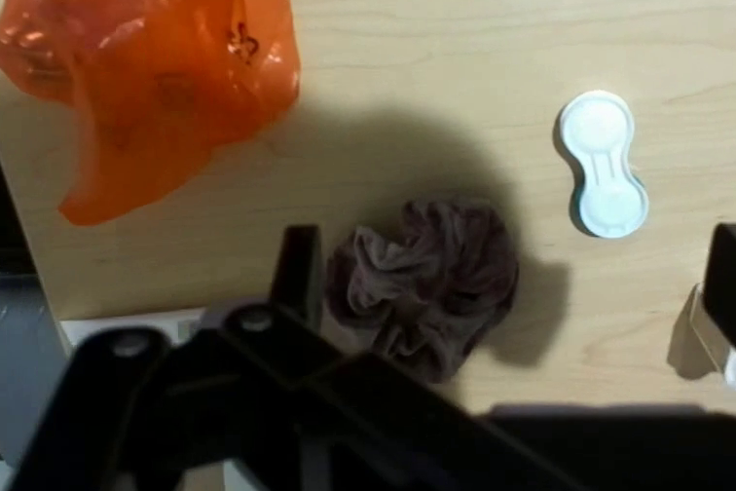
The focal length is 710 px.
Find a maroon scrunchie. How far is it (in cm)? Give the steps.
Position in the image: (429, 283)
Opposite edges: (377, 231), (490, 331)
Size in pixels = √((490 - 377)² + (331 - 231)²) = 151 px
Actual size ≈ 7.2 cm
Depth = focal length × actual size / size in pixels = 710 × 7.2 / 151 = 33.9 cm
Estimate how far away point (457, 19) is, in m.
0.306
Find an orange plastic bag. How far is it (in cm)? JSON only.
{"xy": [166, 55], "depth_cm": 29.4}
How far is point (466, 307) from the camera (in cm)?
33.4
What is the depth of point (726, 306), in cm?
15.3
